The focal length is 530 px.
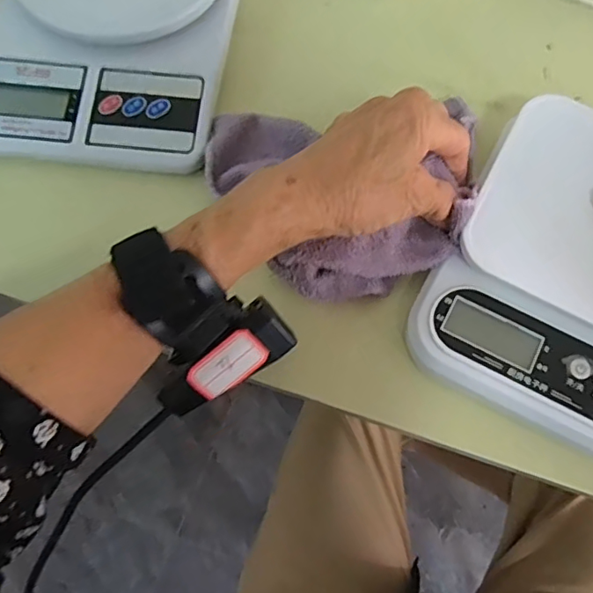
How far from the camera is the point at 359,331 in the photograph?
1.018ft

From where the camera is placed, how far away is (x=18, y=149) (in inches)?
14.25

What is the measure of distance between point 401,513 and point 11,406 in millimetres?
429

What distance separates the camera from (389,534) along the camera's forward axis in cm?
51.3

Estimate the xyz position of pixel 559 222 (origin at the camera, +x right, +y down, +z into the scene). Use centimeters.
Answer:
(15.5, -4.4, 29.5)

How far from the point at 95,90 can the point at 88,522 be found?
2.953 feet

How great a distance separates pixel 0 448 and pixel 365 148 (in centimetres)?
19.3

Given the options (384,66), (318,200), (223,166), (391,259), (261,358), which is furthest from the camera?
(384,66)

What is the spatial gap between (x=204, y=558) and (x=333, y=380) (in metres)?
0.804

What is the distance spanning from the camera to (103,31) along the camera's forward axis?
37.4cm

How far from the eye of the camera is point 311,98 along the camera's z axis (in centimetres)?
38.4

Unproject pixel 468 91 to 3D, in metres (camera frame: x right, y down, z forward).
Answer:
(0.125, -0.148, 0.372)

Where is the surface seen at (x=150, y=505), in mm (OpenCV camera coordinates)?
(-267, 389, 1011)

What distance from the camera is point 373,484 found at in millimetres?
535

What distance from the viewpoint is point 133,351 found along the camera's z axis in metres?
0.229

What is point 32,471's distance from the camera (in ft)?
0.714

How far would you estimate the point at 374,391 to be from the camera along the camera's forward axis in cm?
29.6

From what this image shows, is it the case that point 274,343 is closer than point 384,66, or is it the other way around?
point 274,343

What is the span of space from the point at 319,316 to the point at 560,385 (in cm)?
14.0

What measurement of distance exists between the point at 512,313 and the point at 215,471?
0.849 metres

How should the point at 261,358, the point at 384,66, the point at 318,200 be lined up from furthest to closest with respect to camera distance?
the point at 384,66, the point at 261,358, the point at 318,200

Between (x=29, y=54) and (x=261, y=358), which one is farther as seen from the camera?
(x=29, y=54)
